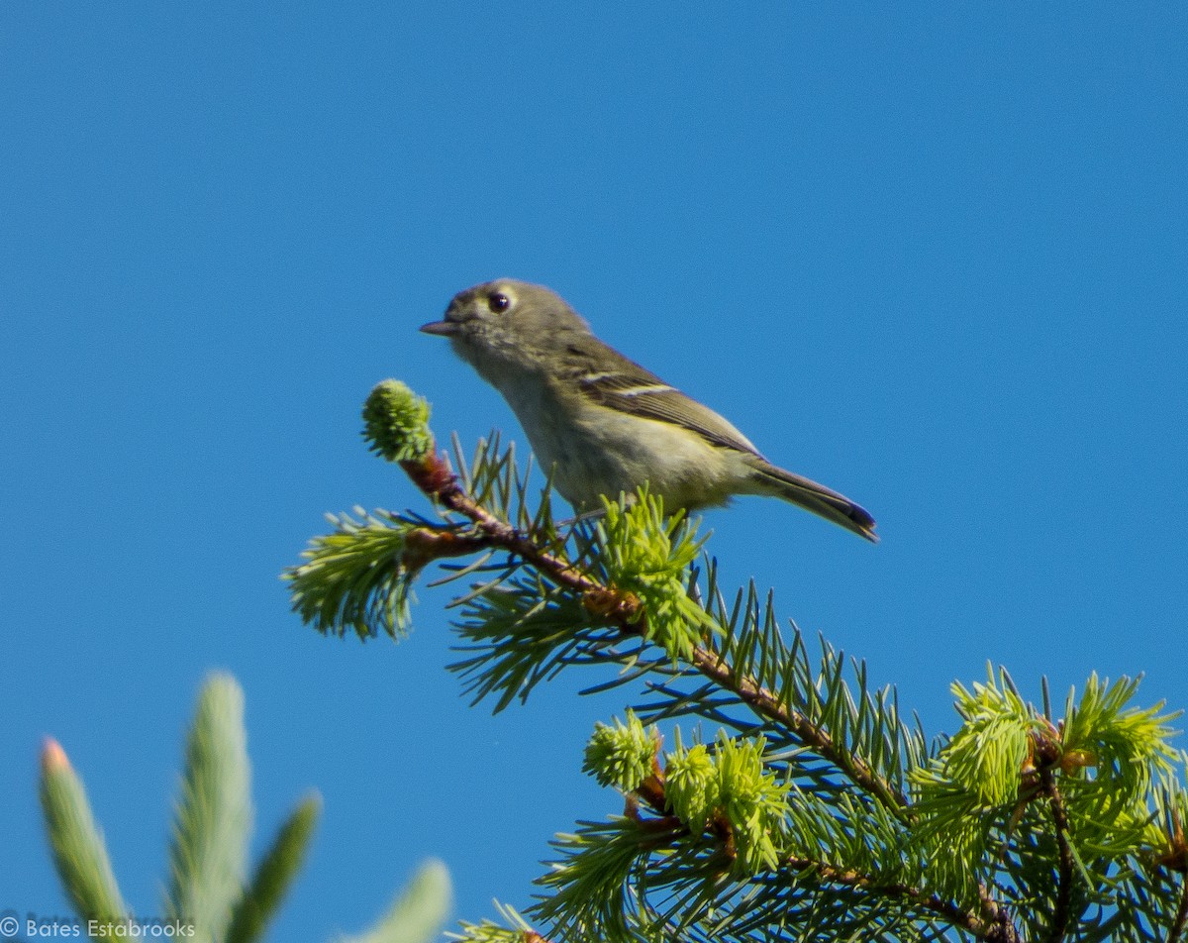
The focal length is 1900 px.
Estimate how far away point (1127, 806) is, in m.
0.230
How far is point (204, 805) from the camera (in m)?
0.197
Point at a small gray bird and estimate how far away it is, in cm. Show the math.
Location: (613, 410)
Edge pixels: (445, 314), (877, 539)
Apparent span = sqrt((877 - 445)^2 + (539 - 314)^2) = 487 px
True span ≈ 10.6 cm
Depth = focal length * true span / apparent span = 1900 * 10.6 / 487 = 41.4 cm
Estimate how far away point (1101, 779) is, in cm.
22.4
